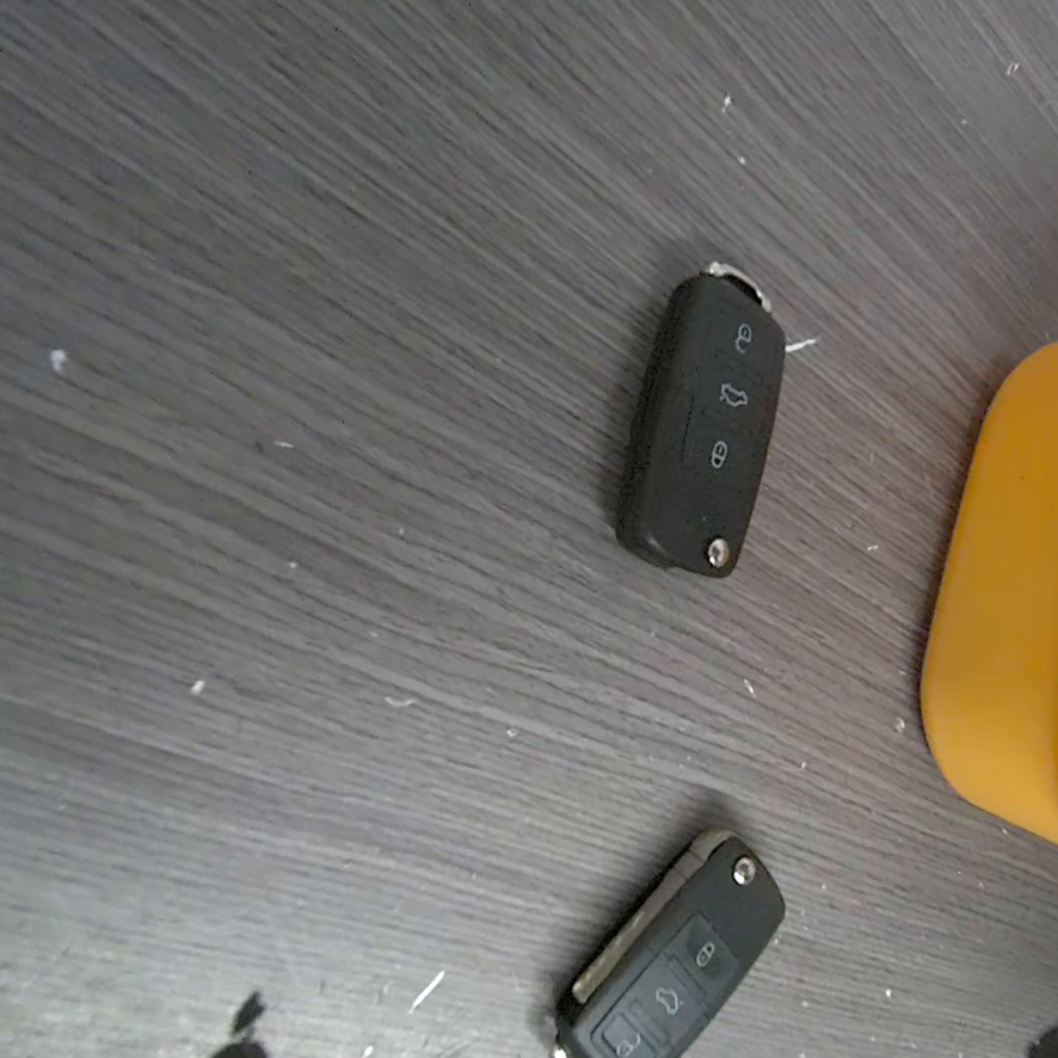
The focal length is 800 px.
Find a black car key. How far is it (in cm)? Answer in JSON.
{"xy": [659, 978], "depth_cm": 19.4}
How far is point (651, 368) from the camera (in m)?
0.19
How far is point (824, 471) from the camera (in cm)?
22.7
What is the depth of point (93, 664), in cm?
14.5
